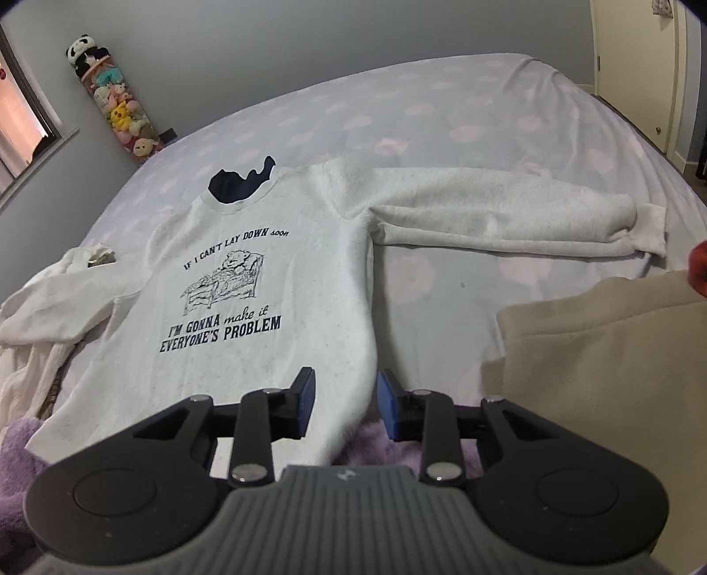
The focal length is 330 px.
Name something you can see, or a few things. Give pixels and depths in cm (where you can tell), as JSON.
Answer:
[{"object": "beige folded garment", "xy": [597, 354]}, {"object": "lilac sheet", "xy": [442, 119], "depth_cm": 62.9}, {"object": "white sweatshirt", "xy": [274, 283], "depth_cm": 44.6}, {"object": "purple fluffy blanket", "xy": [388, 446]}]

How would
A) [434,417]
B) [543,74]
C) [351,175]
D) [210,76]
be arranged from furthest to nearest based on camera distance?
[210,76], [543,74], [351,175], [434,417]

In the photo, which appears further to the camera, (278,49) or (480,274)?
(278,49)

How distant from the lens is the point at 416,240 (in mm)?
417

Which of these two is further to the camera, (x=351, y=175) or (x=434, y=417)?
(x=351, y=175)

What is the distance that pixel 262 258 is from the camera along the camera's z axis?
0.488 m

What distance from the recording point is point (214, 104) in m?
1.841

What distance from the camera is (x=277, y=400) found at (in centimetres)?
9.2

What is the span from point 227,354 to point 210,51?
6.772 ft

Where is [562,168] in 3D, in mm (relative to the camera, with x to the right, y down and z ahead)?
(343, -196, 427)

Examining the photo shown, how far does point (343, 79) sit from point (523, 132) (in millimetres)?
815

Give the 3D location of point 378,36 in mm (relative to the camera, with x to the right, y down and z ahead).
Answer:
(147, -1369, 1385)

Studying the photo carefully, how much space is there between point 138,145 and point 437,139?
2409 millimetres

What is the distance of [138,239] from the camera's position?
2.341 ft

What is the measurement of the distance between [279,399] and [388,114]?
2.549 feet

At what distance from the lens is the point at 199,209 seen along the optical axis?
24.41 inches

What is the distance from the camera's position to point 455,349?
0.320 m

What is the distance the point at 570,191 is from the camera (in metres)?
0.374
